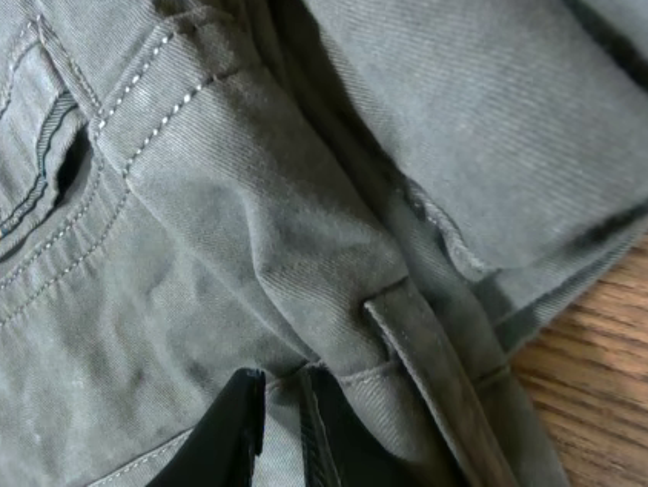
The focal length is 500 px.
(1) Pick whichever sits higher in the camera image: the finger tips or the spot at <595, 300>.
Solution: The spot at <595, 300>.
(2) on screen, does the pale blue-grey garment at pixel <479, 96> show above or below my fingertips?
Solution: Above.
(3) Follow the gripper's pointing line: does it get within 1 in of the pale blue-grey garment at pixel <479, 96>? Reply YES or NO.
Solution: NO.
